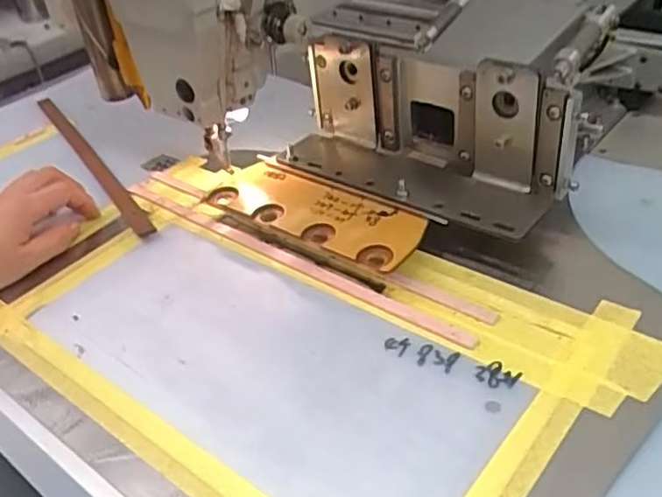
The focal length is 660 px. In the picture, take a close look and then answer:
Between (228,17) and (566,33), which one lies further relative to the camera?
(566,33)

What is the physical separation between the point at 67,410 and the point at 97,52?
32.6 cm

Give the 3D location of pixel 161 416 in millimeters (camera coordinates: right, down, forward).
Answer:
(-99, 98, 388)

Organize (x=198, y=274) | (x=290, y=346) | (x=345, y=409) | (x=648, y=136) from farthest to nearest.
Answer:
(x=648, y=136) → (x=198, y=274) → (x=290, y=346) → (x=345, y=409)

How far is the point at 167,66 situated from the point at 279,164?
120 mm

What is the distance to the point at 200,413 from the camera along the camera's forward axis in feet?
1.277

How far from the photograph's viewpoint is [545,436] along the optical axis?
0.347m

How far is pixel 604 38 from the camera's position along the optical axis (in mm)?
539

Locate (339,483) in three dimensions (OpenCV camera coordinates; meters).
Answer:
(0.004, 0.119, 0.337)

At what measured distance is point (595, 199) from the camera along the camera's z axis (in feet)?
1.741

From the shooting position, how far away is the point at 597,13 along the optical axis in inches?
21.39

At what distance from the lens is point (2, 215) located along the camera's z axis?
48.9 cm

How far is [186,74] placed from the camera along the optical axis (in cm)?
47.6

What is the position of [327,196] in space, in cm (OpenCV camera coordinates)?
(-0.3, -4.0, 50.5)

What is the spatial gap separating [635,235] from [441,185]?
15.4 cm

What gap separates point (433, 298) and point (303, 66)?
246mm

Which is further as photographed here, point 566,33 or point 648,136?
point 648,136

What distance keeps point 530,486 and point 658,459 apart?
65mm

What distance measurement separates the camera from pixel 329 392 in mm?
390

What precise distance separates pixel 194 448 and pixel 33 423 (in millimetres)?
105

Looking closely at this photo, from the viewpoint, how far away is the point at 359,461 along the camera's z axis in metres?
0.347

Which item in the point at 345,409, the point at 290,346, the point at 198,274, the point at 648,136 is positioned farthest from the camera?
the point at 648,136

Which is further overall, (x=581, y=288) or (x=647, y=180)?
(x=647, y=180)
